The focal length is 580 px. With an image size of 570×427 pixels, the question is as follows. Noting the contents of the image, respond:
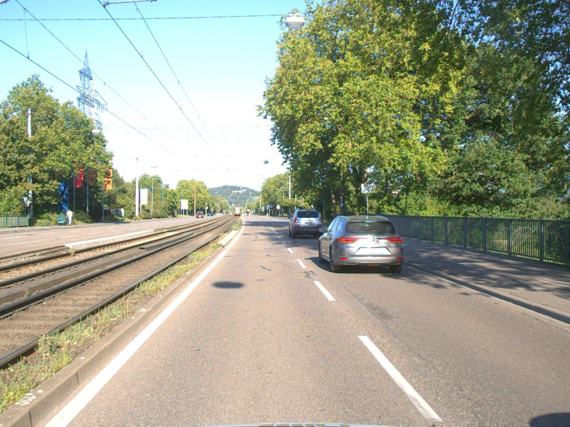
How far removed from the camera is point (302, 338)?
277 inches

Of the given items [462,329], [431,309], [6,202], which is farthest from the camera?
[6,202]

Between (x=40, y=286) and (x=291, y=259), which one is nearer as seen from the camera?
(x=40, y=286)

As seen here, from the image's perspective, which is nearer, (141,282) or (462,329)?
(462,329)

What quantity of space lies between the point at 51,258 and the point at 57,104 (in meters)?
50.6

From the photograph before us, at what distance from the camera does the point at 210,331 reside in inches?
289

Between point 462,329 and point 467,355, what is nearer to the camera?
point 467,355

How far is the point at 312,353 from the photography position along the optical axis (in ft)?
20.7

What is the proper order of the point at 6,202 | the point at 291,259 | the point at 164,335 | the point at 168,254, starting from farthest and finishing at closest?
1. the point at 6,202
2. the point at 168,254
3. the point at 291,259
4. the point at 164,335

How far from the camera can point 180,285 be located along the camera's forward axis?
11098 millimetres

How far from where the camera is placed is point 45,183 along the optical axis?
59.5 metres

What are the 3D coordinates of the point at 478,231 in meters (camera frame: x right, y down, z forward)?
(7.15, 0.64, 21.38)

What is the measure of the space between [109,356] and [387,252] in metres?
8.96

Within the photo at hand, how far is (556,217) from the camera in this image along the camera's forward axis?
1578cm

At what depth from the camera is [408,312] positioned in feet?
29.8

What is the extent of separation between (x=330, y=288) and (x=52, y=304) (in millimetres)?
5482

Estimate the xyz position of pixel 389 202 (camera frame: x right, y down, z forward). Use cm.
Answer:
(900, -90, 4957)

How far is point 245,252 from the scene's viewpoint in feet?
71.0

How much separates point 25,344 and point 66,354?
72.2 inches

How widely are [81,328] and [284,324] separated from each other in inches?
112

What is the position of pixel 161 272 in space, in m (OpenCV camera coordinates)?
(-3.33, 1.51, 15.49)

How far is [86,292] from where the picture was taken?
40.4 feet

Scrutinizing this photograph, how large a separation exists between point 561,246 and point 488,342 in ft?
32.7
